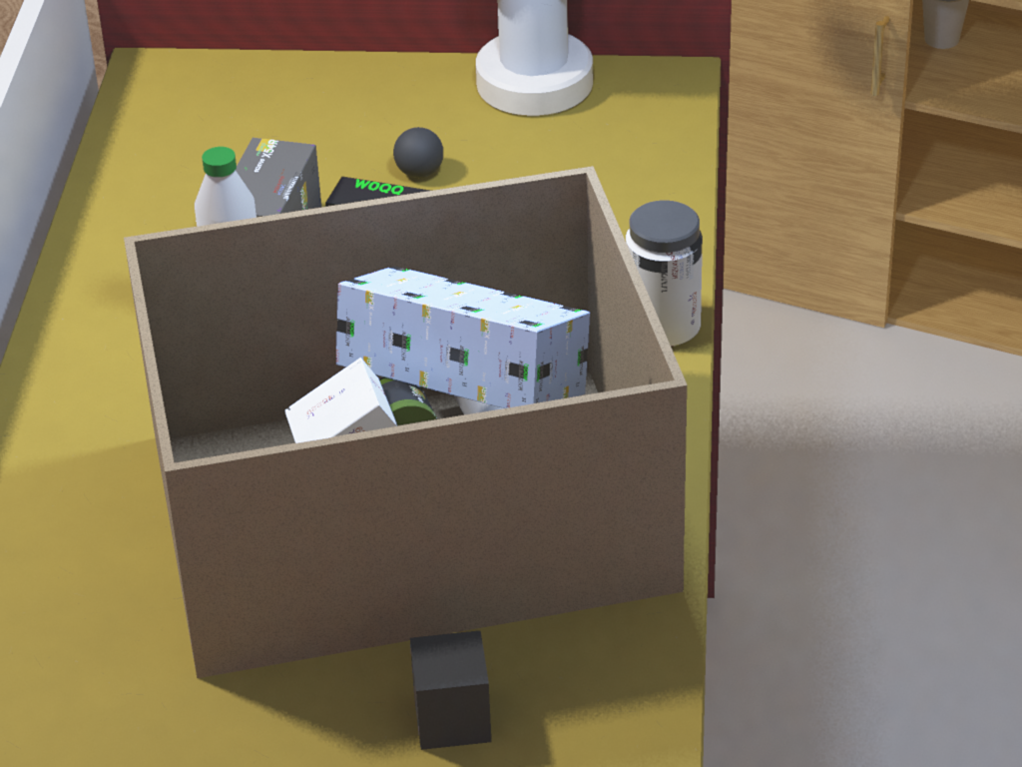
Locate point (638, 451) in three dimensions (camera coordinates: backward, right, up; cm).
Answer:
(-199.4, 9.9, -5.3)

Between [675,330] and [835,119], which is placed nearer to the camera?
[675,330]

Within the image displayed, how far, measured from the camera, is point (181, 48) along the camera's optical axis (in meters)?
2.761

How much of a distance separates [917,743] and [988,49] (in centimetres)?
100.4

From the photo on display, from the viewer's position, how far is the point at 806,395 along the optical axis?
11.559 ft

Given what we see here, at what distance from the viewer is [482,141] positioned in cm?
261.0

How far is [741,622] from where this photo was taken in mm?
3193

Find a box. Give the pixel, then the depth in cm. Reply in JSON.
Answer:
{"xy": [462, 338], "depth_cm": 201.7}

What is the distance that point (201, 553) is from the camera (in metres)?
1.962

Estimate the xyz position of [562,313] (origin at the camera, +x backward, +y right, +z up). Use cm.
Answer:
(-202.4, 4.0, 5.5)

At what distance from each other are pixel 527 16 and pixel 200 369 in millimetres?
587

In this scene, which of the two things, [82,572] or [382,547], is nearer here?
[382,547]

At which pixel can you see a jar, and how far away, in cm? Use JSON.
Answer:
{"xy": [670, 264], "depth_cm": 227.9}

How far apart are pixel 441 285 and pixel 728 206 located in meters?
1.579

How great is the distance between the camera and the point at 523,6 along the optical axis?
258.5 cm

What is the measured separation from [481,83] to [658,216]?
42.5 cm

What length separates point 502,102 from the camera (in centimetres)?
263.8

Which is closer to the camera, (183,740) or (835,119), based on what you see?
(183,740)

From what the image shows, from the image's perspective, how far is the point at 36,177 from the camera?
257.9cm
